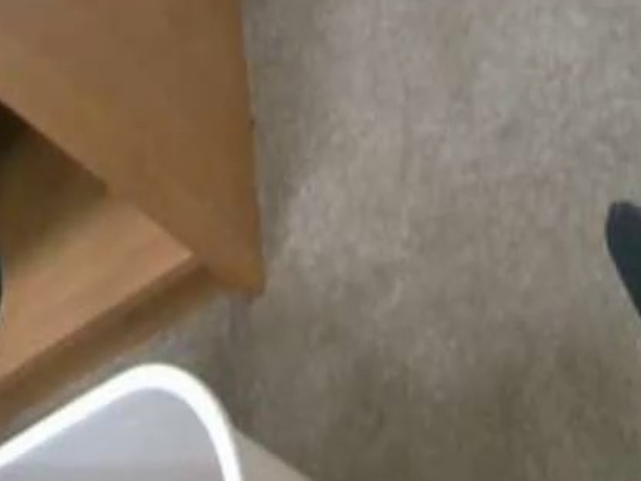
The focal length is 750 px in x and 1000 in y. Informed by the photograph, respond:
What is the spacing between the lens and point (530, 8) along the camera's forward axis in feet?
1.812

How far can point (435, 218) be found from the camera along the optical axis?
1.791 feet

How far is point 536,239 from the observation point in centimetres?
50.4

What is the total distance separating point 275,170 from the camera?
63.4cm

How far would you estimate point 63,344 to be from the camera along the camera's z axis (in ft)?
2.038

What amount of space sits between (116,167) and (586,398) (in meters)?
0.305

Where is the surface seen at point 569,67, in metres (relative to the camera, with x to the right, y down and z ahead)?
(0.168, -0.089, 0.524)

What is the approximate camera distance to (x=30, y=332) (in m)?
0.634

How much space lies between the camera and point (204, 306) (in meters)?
0.632

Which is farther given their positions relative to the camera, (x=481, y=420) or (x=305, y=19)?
(x=305, y=19)

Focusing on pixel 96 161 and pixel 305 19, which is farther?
pixel 305 19

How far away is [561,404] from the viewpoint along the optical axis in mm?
466

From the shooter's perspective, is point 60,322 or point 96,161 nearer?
point 96,161

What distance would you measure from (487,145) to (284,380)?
0.196m

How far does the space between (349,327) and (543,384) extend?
0.141 meters

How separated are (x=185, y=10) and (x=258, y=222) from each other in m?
0.147

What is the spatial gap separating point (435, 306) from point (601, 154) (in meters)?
0.129

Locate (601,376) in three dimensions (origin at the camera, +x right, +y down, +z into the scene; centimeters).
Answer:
(16.2, 5.9, 45.9)

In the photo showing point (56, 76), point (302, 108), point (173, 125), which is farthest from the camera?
point (302, 108)

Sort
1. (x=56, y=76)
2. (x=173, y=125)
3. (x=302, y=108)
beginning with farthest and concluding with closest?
(x=302, y=108), (x=173, y=125), (x=56, y=76)

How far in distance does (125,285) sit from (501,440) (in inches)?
11.43

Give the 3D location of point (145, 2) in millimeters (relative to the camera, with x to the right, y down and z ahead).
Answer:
(-135, -138, 565)

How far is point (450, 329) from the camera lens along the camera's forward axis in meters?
0.516
